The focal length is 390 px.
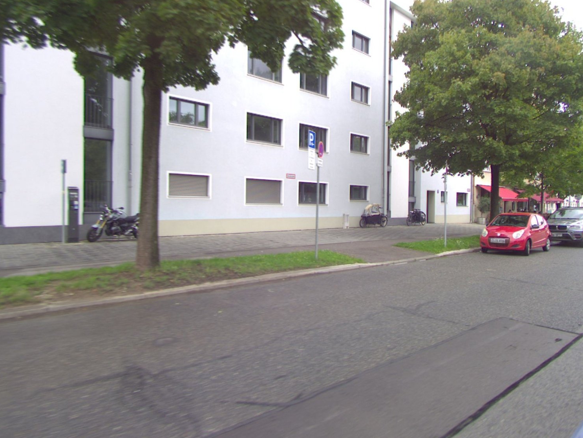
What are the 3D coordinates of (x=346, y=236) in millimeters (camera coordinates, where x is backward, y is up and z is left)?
(-16410, -717, -2332)

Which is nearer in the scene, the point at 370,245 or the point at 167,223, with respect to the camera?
the point at 370,245

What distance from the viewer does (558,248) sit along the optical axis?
15.1 m

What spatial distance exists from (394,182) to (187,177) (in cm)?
1498

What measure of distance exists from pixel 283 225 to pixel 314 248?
7041 millimetres

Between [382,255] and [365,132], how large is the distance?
1249 centimetres

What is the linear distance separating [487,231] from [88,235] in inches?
552

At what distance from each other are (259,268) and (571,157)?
2145cm

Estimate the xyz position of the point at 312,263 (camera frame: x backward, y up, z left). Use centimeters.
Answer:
(-986, -108, -54)

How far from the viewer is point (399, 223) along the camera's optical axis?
997 inches

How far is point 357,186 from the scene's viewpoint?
25.0m

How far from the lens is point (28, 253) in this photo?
32.7ft

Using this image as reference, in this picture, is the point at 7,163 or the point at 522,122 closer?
the point at 7,163

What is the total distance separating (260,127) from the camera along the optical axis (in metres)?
20.3

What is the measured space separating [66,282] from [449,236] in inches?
601

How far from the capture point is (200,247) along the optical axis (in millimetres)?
11981

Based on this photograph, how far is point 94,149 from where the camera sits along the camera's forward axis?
15.8 meters

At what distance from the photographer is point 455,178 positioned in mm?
30573

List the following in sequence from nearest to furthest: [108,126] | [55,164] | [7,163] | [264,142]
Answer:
[7,163] < [55,164] < [108,126] < [264,142]

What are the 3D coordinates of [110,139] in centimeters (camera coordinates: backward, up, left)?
(-1420, 276, 657)

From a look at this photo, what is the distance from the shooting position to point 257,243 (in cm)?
1321

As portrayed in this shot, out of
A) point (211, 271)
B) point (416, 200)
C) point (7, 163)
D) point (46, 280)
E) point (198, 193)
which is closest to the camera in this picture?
point (46, 280)

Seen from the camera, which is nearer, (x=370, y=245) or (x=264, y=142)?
(x=370, y=245)
